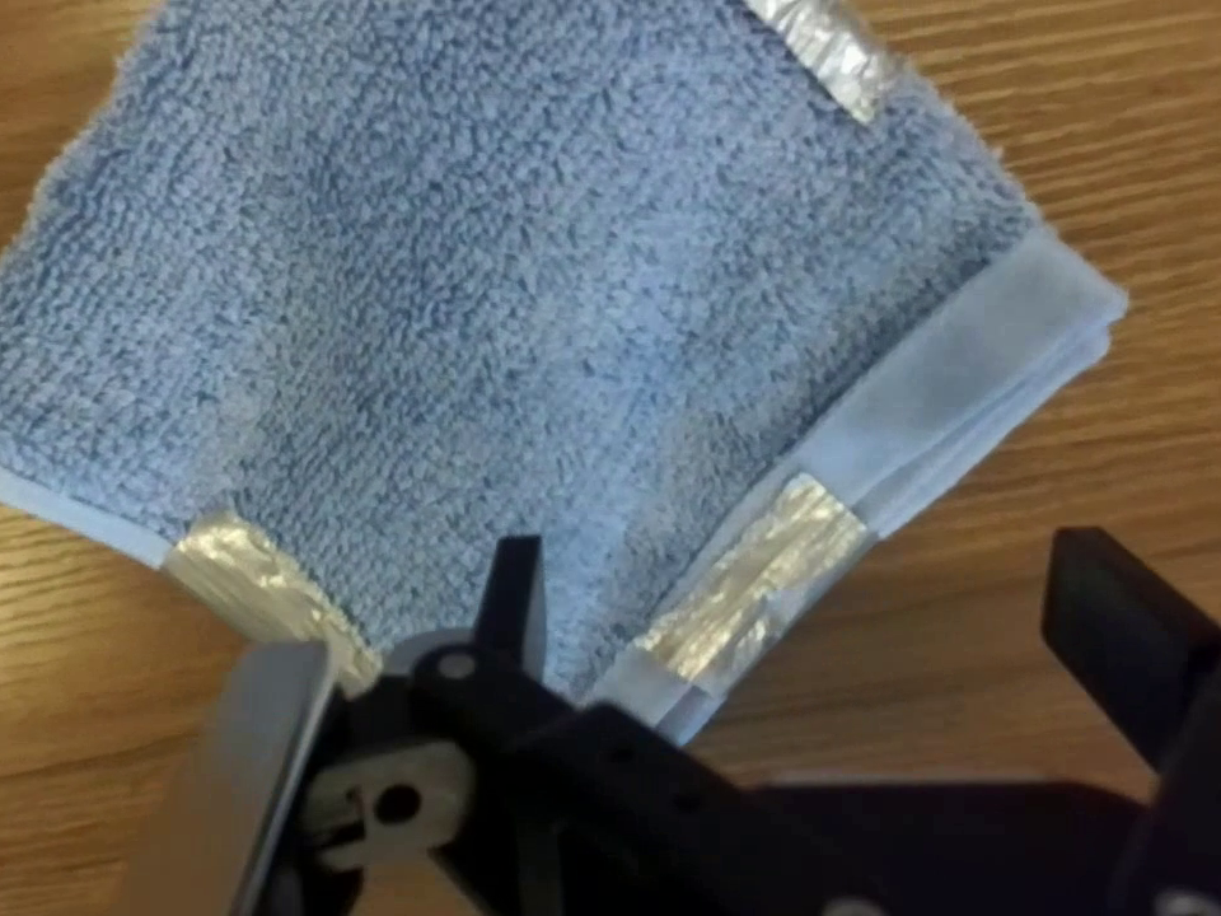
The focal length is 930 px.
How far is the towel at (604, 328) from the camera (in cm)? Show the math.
Physical span ≈ 17.9 cm
Endpoints: (82, 133), (971, 465)
Apparent span = √((971 − 82)² + (465 − 133)²) = 949 px
Distance = focal length × physical span / apparent span = 930 × 17.9 / 949 = 17.5 cm
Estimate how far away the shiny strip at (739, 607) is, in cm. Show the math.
Physical span ≈ 5.1 cm
Endpoints: (677, 673), (840, 502)
Apparent span = √((840 − 677)² + (673 − 502)²) = 236 px
Distance = focal length × physical span / apparent span = 930 × 5.1 / 236 = 20.1 cm
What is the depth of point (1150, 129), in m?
0.187
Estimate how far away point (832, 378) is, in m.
0.181
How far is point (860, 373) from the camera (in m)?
0.180
